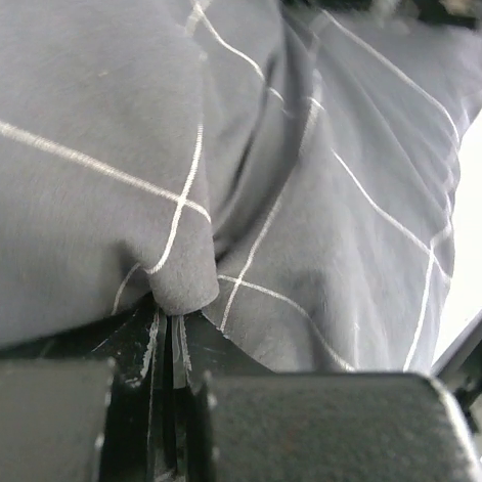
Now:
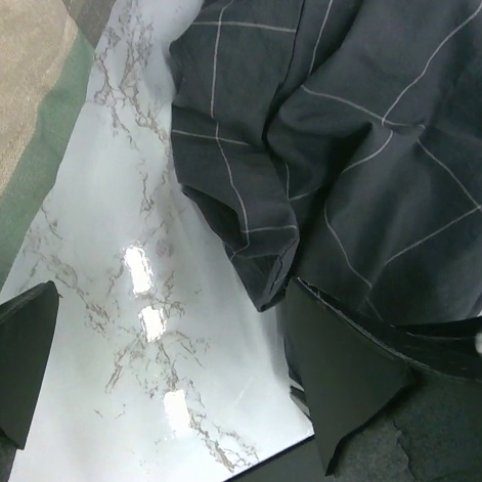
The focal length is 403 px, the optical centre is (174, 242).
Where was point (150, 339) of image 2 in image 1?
out of view
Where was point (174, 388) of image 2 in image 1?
out of view
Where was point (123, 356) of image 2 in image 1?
out of view
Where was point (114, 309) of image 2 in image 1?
out of view
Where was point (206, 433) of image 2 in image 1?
out of view
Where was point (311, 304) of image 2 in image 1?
on the gripper
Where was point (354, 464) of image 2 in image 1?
on the gripper
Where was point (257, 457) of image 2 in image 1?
out of view
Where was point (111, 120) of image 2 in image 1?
out of view
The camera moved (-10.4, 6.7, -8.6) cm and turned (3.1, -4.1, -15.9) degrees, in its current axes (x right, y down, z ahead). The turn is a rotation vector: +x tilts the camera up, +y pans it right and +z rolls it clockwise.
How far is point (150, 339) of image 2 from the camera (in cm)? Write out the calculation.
Match in image 1: out of view, so can't triangulate
Estimated depth ≈ 26.3 cm
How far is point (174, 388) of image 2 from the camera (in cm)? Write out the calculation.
Match in image 1: out of view, so can't triangulate
Estimated depth ≈ 26.7 cm
